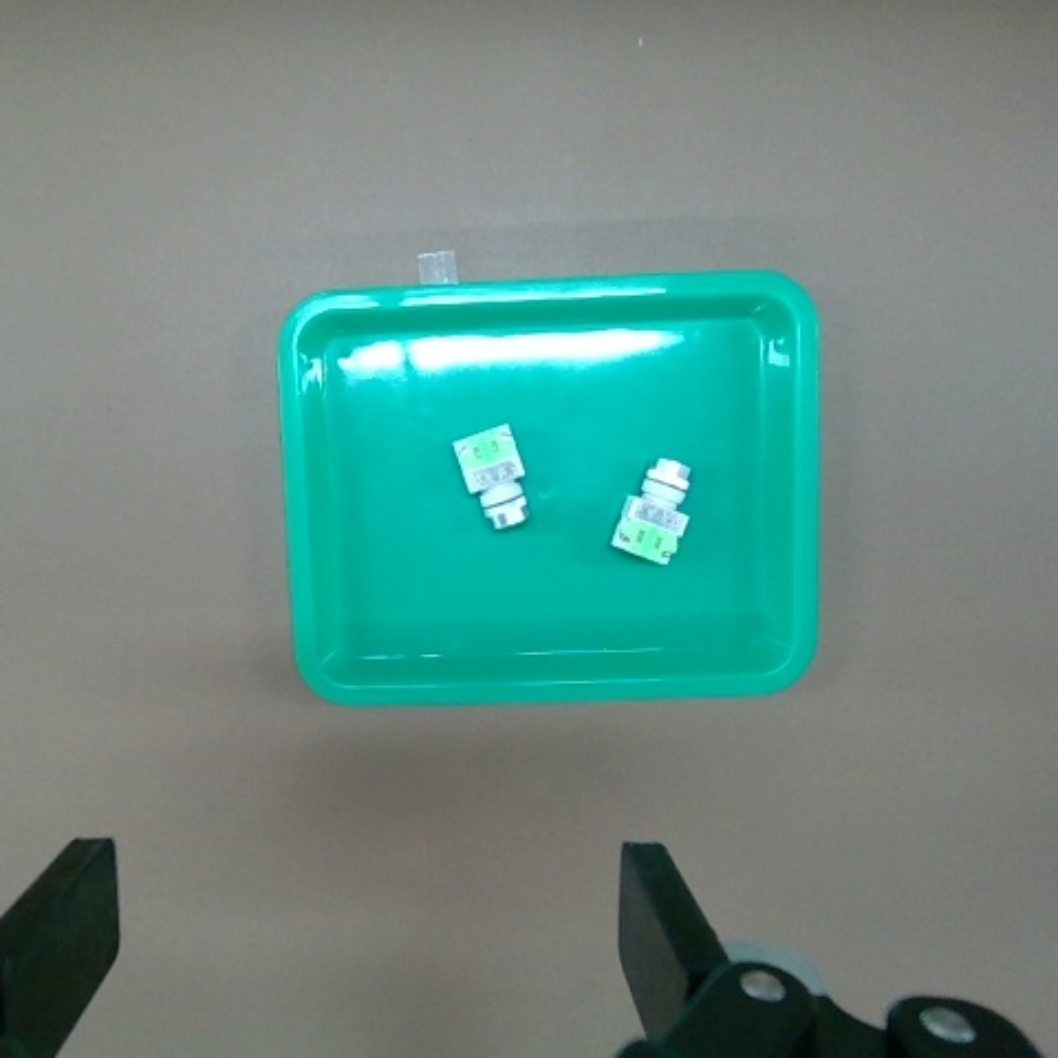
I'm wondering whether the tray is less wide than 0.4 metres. Yes
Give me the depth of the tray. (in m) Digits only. 0.58
